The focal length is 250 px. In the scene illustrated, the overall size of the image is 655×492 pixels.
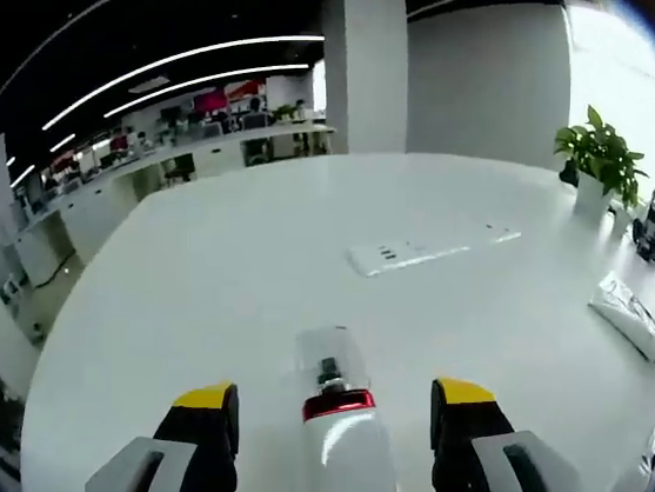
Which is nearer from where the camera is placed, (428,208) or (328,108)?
(428,208)

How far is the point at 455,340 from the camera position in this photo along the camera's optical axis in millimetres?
170

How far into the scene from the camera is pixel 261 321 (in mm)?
199

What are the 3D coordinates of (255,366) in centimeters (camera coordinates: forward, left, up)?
(16.1, 5.3, -8.6)

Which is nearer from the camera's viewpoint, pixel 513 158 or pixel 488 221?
pixel 488 221

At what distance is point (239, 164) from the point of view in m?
1.86

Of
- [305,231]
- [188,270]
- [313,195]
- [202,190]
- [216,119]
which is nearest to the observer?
[188,270]

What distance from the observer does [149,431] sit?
10.4cm

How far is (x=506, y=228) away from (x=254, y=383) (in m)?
0.41

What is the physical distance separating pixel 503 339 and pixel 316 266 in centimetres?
19.9

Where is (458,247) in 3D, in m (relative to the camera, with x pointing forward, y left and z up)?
(0.286, -0.165, 0.001)

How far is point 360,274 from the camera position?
0.25 m

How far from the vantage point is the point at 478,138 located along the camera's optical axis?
2.22m

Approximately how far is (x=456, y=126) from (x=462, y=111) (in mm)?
223

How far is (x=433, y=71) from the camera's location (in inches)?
97.29

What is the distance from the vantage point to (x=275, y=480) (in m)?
0.09

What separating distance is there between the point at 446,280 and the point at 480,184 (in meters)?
0.46

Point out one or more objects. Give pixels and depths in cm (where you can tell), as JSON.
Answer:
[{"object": "potted plant", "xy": [602, 163]}, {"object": "white tube", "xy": [629, 317]}, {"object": "white bottle", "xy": [338, 445]}, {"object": "white power strip", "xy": [434, 252], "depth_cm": 28.0}, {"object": "desk", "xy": [234, 268], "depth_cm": 26.7}]
